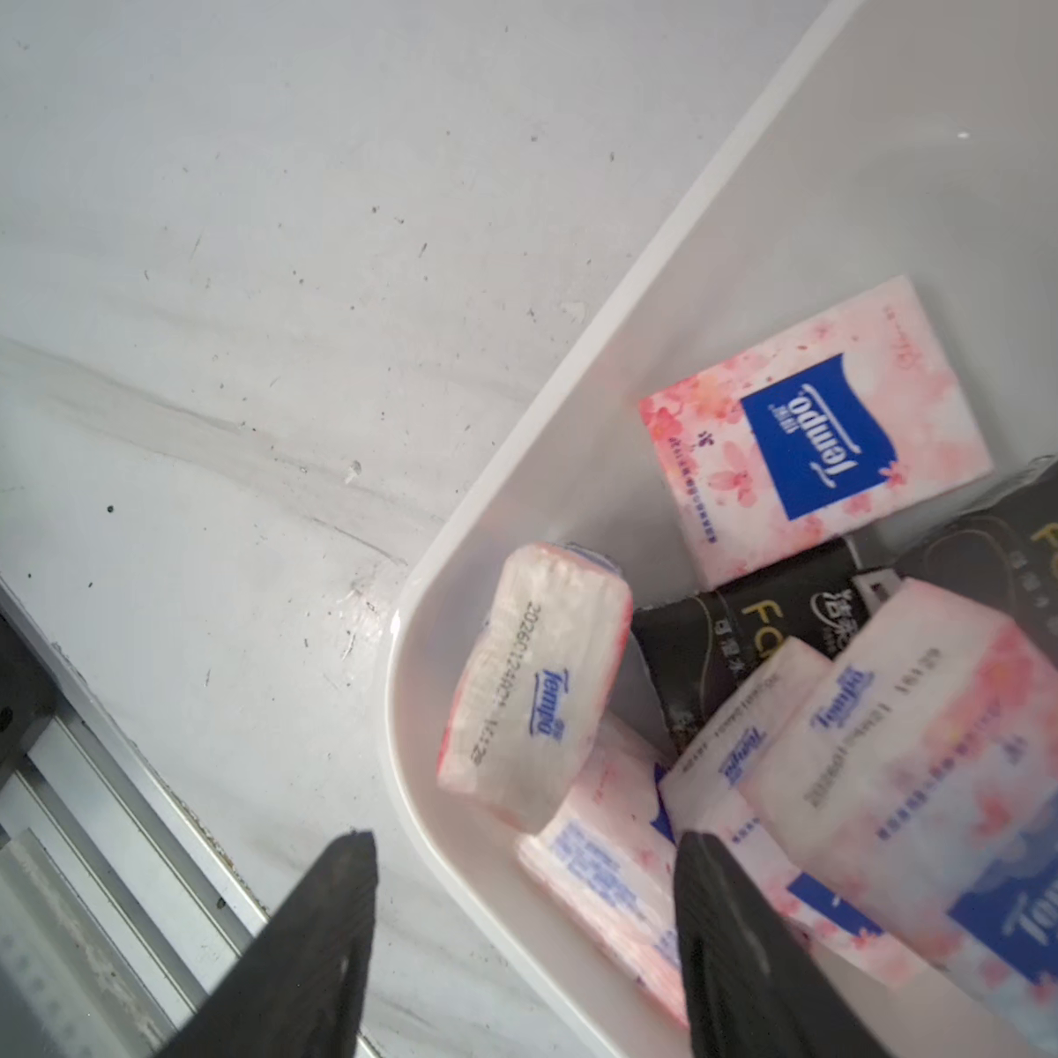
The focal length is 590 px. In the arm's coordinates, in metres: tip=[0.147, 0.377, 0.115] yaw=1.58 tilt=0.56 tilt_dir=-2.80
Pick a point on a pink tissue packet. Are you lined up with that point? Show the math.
Pink tissue packet: pixel (822, 431)
Spot straight below the gripper: (555, 813)
Offset right in the image ≈ 0.062 m
Offset up in the image ≈ 0.079 m
Image right, in the arm's axes = (cos(yaw), sin(yaw)) = (cos(1.58), sin(1.58)) = (-0.009, 1.000)
Image up, in the arm's axes = (-sin(yaw), cos(yaw)) = (-1.000, -0.009)
Move = offset right * image right + offset up * image up = 0.062 * (-0.009, 1.000) + 0.079 * (-1.000, -0.009) = (-0.080, 0.061) m
Target = tip + move = (0.147, 0.377) + (-0.080, 0.061) = (0.067, 0.438) m
Length of the move = sqrt((-0.080)^2 + 0.061^2) = 0.101 m
Lined up (within 0.02 m)? 0.101 >= 0.02, so no
